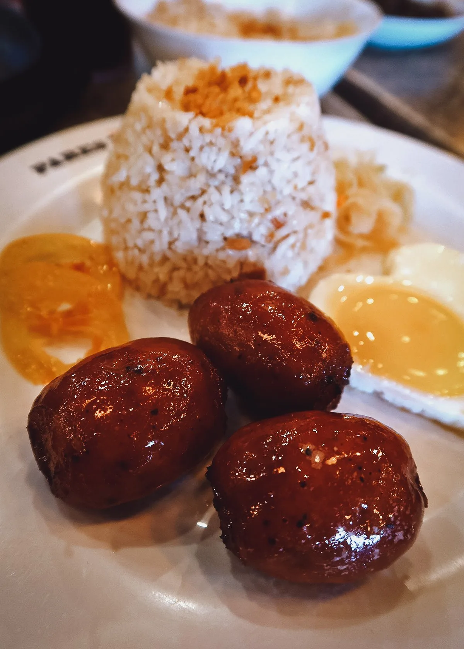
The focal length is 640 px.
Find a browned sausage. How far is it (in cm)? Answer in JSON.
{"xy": [316, 496], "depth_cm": 14.5}
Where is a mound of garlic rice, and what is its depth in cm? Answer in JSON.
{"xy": [219, 180], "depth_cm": 21.8}
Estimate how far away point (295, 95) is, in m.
0.230
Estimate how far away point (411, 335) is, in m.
0.212
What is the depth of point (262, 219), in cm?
22.4
